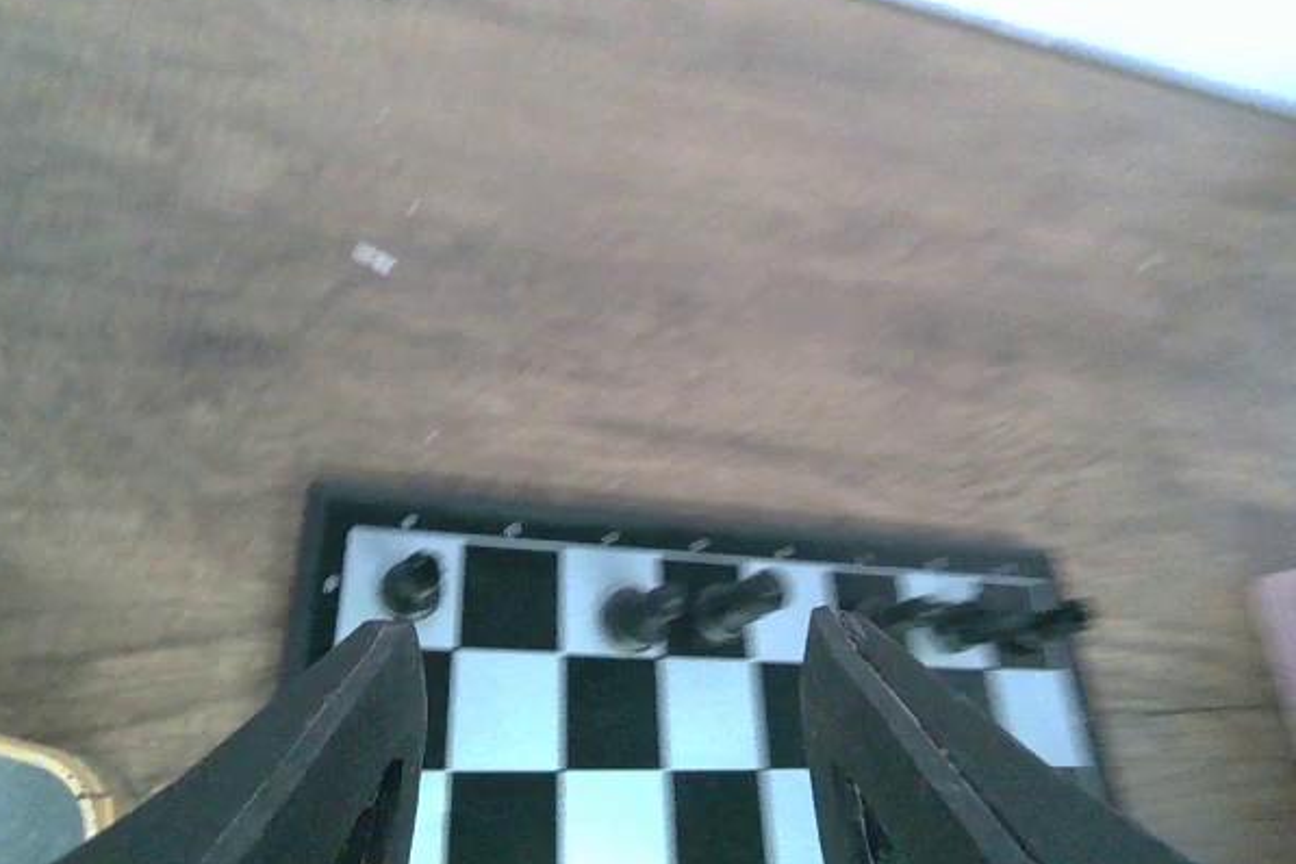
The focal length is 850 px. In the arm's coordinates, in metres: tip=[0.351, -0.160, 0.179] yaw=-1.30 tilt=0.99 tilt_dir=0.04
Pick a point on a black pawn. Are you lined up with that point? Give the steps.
Black pawn: at (411, 589)
Where the gripper would land if lowered vertically: (410, 771)
Offset right in the picture: about -0.007 m
Offset up in the picture: about 0.046 m
Picture right, in the arm's axes = (cos(yaw), sin(yaw)) = (cos(-1.30), sin(-1.30)) = (0.267, -0.964)
Picture up, in the arm's axes = (-sin(yaw), cos(yaw)) = (0.964, 0.267)
Move = offset right * picture right + offset up * picture up = -0.007 * (0.267, -0.964) + 0.046 * (0.964, 0.267) = (0.042, 0.019) m
Target = tip + move = (0.351, -0.160) + (0.042, 0.019) = (0.393, -0.141) m
Distance to move = sqrt(0.042^2 + 0.019^2) = 0.046 m
Lined up (within 0.02 m)? 0.046 >= 0.02, so no
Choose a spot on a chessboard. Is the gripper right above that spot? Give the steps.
Chessboard: at (585, 745)
Where the gripper would land if lowered vertically: (410, 771)
Offset right in the picture: about 0.047 m
Offset up in the picture: about 0.007 m
Picture right, in the arm's axes = (cos(yaw), sin(yaw)) = (cos(-1.30), sin(-1.30)) = (0.267, -0.964)
Picture up, in the arm's axes = (-sin(yaw), cos(yaw)) = (0.964, 0.267)
Move = offset right * picture right + offset up * picture up = 0.047 * (0.267, -0.964) + 0.007 * (0.964, 0.267) = (0.019, -0.043) m
Target = tip + move = (0.351, -0.160) + (0.019, -0.043) = (0.370, -0.203) m
Distance to move = sqrt(0.019^2 + (-0.043)^2) = 0.047 m
Lined up (within 0.02 m)? 0.047 >= 0.02, so no
